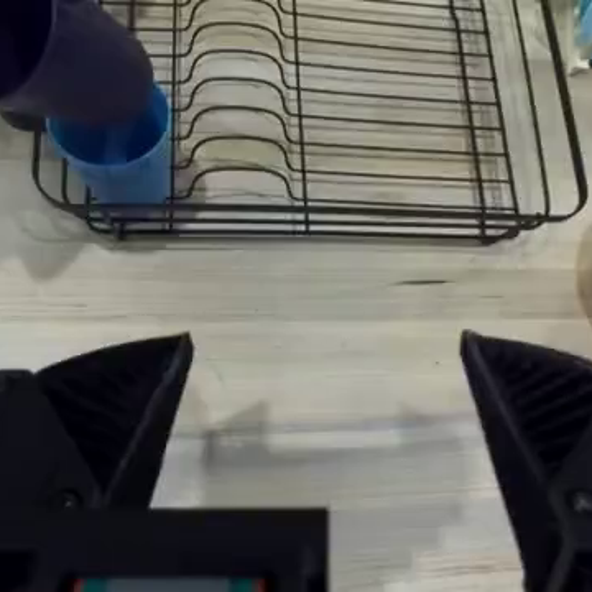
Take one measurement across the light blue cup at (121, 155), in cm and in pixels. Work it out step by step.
True span: about 6.1 cm
Endpoints: (76, 170), (170, 140)
Apparent span = sqrt((170 - 76)^2 + (170 - 140)^2) = 99 px
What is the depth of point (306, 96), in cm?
55.2
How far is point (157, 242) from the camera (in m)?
0.488
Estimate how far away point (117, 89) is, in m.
0.317
